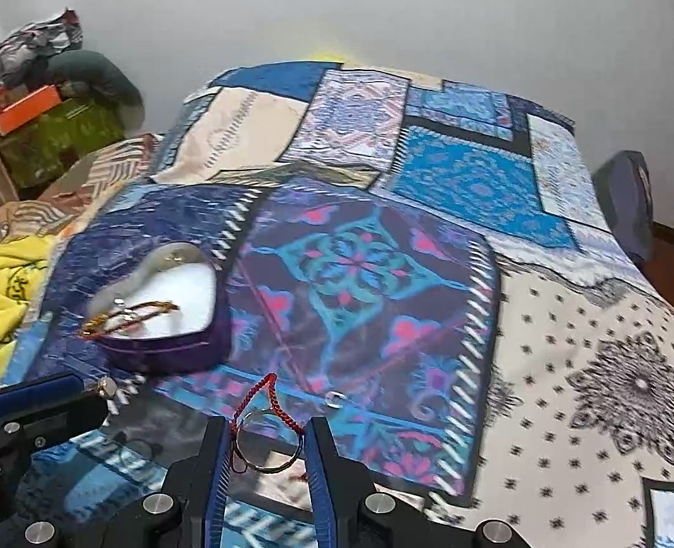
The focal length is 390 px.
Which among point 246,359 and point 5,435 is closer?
point 5,435

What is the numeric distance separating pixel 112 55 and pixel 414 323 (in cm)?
182.7

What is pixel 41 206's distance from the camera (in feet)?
2.552

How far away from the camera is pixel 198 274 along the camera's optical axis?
0.872 ft

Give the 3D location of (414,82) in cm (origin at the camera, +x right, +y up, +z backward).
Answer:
(16.7, 38.3, -69.9)

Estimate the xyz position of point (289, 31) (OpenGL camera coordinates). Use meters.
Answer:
(-0.125, 0.916, -1.244)

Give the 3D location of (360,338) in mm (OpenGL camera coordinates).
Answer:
(15, -40, -243)

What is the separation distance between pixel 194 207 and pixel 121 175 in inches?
31.33

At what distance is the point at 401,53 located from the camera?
1.234 meters

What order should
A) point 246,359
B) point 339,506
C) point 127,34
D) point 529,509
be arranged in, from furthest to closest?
point 127,34, point 246,359, point 529,509, point 339,506

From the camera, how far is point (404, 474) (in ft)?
0.606

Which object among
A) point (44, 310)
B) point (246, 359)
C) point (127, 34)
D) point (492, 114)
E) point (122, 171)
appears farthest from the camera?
point (127, 34)

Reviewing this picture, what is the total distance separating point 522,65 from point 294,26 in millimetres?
825

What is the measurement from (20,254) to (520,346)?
61.9 centimetres

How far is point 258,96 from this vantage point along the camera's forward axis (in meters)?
0.655

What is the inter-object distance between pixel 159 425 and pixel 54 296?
0.202 meters

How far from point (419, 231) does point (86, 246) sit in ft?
1.002

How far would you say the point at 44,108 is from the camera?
3.634 ft

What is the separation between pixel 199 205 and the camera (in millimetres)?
328

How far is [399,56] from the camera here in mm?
1242

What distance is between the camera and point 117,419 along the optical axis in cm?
19.2

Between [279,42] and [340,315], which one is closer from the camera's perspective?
[340,315]
